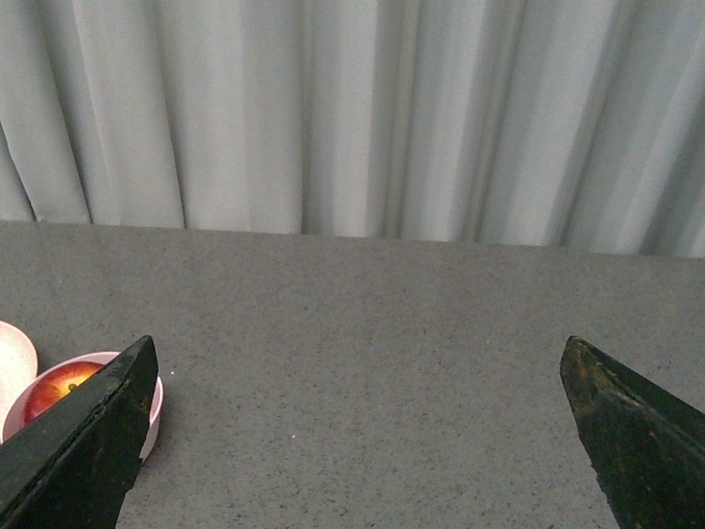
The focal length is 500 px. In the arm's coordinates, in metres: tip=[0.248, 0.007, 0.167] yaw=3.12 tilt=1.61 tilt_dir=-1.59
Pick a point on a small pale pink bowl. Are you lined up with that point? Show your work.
Small pale pink bowl: at (17, 411)
Spot straight below the gripper: below the picture
Gap right in the picture ≈ -0.241 m
Gap up in the picture ≈ 0.197 m
Picture right, in the arm's axes = (cos(yaw), sin(yaw)) = (cos(3.12), sin(3.12)) = (-1.000, 0.022)
Picture up, in the arm's axes = (-sin(yaw), cos(yaw)) = (-0.022, -1.000)
Move = gap right × picture right + gap up × picture up = -0.241 × (-1.000, 0.022) + 0.197 × (-0.022, -1.000) = (0.237, -0.202) m
Goal = tip + move = (0.248, 0.007) + (0.237, -0.202) = (0.485, -0.195) m
Length of the move = √(0.237² + (-0.202)²) = 0.311 m
Lined up (within 0.02 m)? 0.311 ≥ 0.02, so no
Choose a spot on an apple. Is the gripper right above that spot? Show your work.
Apple: at (42, 392)
Spot straight below the gripper: below the picture
Gap right in the picture ≈ -0.227 m
Gap up in the picture ≈ 0.211 m
Picture right, in the arm's axes = (cos(yaw), sin(yaw)) = (cos(3.12), sin(3.12)) = (-1.000, 0.022)
Picture up, in the arm's axes = (-sin(yaw), cos(yaw)) = (-0.022, -1.000)
Move = gap right × picture right + gap up × picture up = -0.227 × (-1.000, 0.022) + 0.211 × (-0.022, -1.000) = (0.222, -0.216) m
Goal = tip + move = (0.248, 0.007) + (0.222, -0.216) = (0.470, -0.209) m
Length of the move = √(0.222² + (-0.216)²) = 0.310 m
Lined up (within 0.02 m)? 0.310 ≥ 0.02, so no
